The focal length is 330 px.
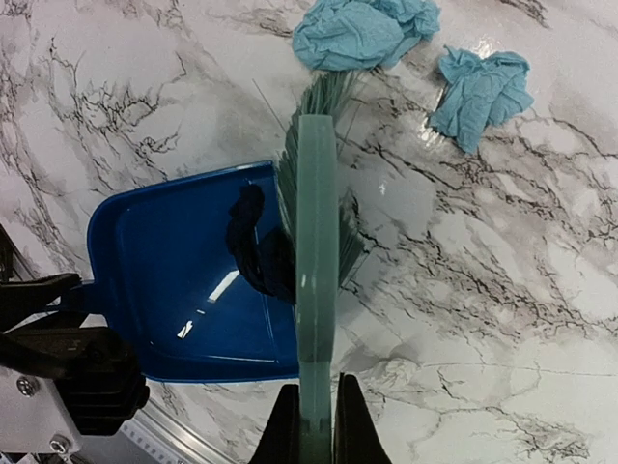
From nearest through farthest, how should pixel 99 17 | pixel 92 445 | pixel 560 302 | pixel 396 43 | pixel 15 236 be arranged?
pixel 396 43 < pixel 560 302 < pixel 99 17 < pixel 15 236 < pixel 92 445

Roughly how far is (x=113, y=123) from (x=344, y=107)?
15.2cm

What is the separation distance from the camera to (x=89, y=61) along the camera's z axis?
0.606 ft

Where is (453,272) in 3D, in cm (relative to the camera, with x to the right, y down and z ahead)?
(7.6, 2.1, 15.4)

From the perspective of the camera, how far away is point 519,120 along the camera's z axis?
4.98 inches

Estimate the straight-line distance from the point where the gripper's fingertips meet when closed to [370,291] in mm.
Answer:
86

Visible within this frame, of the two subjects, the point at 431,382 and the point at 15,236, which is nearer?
the point at 431,382

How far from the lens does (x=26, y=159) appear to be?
233mm

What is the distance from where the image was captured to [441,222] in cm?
15.0

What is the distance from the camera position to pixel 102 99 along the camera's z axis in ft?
0.619

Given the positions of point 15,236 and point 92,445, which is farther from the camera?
point 92,445

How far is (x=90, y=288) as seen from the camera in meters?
0.171

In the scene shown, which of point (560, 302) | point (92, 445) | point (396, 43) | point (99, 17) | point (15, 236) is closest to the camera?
point (396, 43)

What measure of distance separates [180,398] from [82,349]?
195 mm

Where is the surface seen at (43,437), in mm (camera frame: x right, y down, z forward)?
(-85, 69, 72)

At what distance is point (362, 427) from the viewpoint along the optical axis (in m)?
0.068

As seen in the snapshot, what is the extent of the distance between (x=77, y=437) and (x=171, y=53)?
19.3 centimetres

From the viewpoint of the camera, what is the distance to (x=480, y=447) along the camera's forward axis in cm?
17.6

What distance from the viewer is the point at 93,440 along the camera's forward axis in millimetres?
357

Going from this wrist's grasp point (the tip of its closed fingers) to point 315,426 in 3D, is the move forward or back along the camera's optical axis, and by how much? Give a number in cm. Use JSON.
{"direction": "back", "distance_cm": 2.2}

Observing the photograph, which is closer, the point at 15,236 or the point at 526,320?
the point at 526,320

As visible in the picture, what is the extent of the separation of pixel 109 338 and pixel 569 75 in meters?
0.223

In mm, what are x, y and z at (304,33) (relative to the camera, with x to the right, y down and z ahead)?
(2, -87, 131)

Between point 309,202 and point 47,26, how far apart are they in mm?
295

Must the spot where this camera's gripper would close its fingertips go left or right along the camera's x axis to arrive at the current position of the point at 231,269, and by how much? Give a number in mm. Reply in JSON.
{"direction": "left", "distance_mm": 40}

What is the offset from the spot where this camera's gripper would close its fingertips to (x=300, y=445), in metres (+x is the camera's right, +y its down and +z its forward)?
(-0.001, 0.001, -0.023)

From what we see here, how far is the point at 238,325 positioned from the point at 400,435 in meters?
0.134
